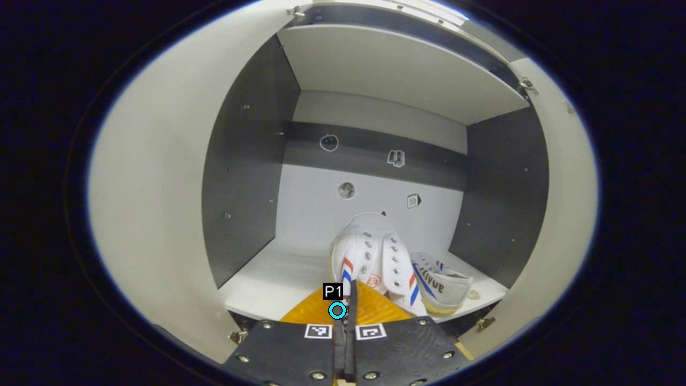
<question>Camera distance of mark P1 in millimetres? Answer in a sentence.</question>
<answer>Mark P1 sits about 81 mm away.</answer>
